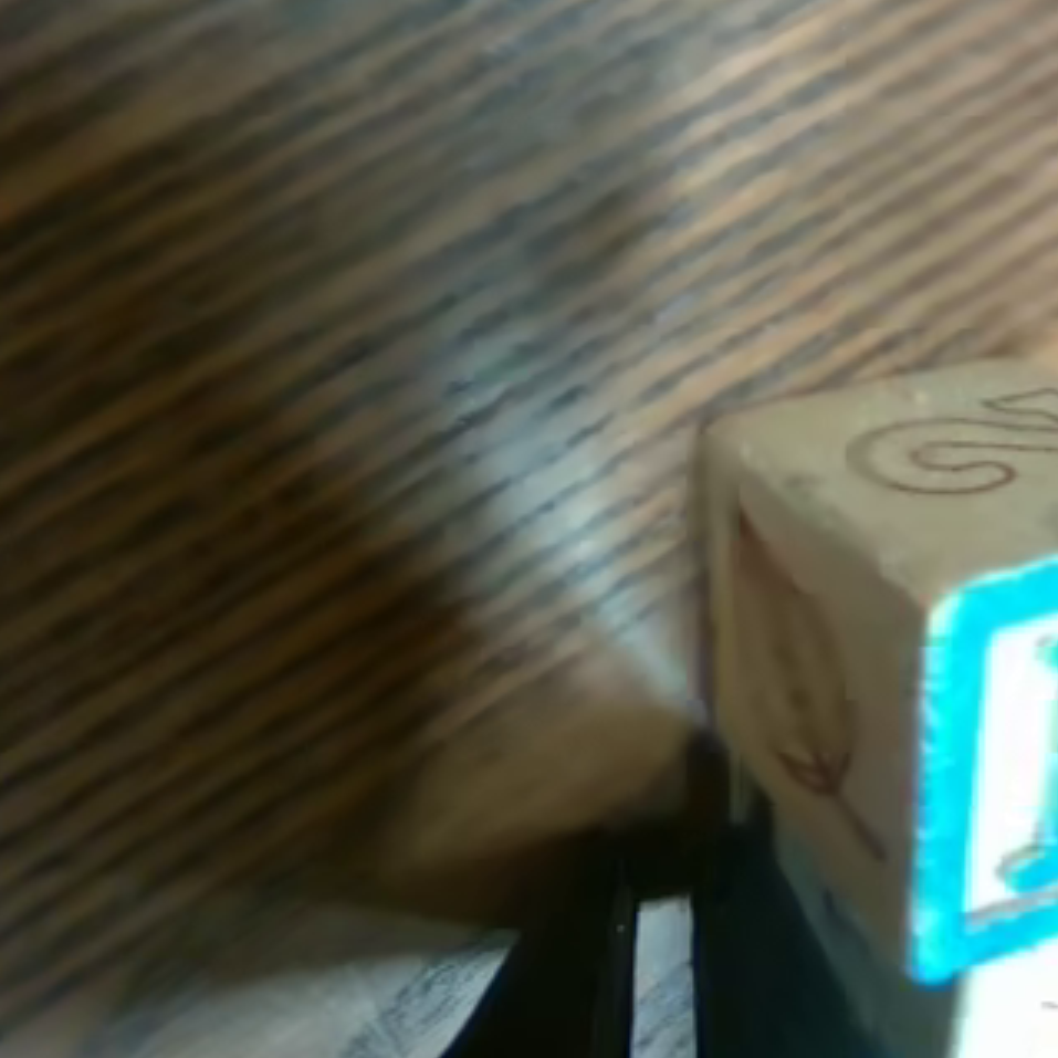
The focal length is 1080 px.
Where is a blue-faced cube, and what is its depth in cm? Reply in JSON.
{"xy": [1019, 568], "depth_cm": 5.9}
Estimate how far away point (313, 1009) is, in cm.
8.9
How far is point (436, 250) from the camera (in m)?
0.07
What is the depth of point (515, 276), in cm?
7.2
